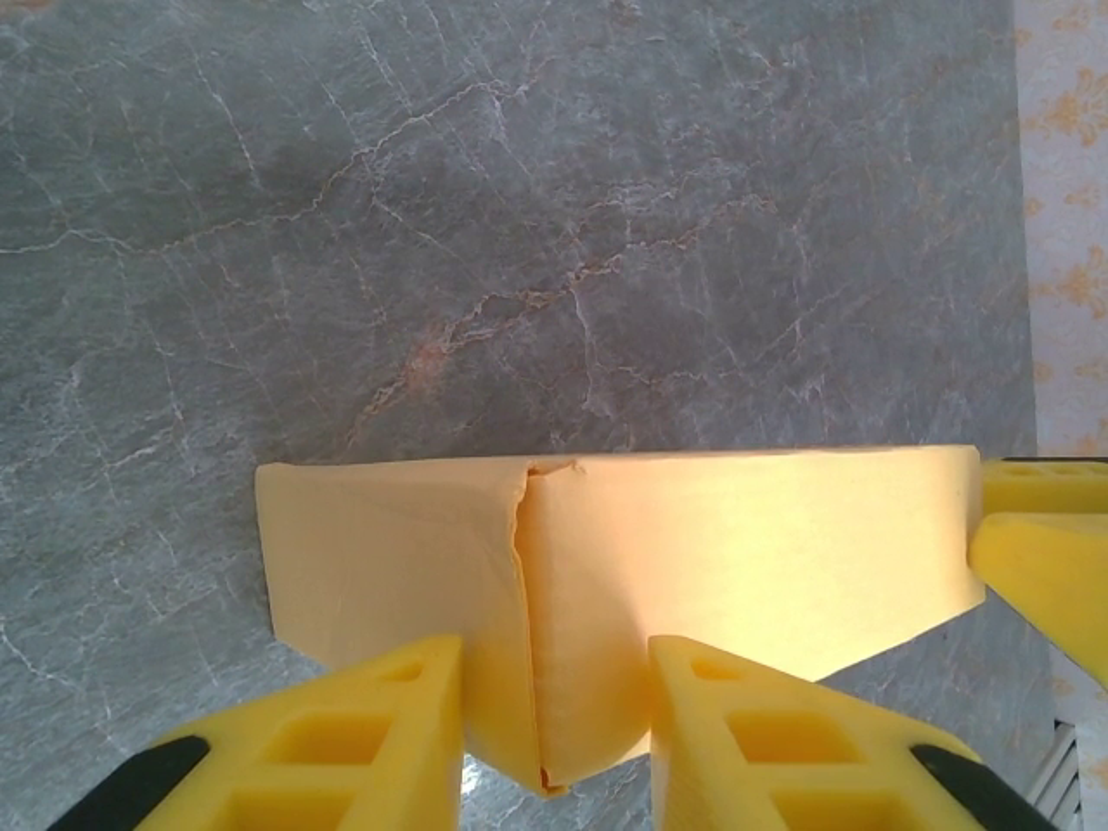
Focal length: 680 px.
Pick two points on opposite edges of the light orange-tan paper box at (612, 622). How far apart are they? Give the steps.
Actual span ≈ 16.1 cm
Edges: (276, 631), (958, 614)
Span in the image = √((958 − 276)² + (631 − 614)²) = 682 px
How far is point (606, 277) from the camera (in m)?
0.235
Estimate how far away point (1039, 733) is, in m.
0.544
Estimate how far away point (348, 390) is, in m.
0.174
